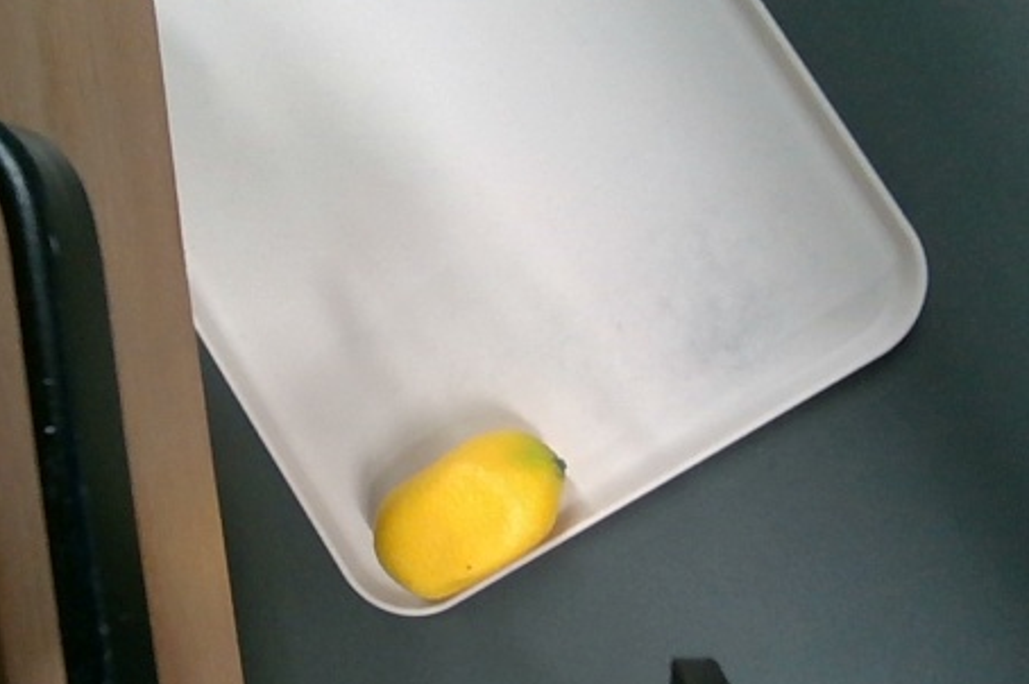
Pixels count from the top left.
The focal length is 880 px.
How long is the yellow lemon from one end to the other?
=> 8.0 centimetres
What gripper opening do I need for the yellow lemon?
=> 4.8 centimetres
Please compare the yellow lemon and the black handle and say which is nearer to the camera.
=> The black handle
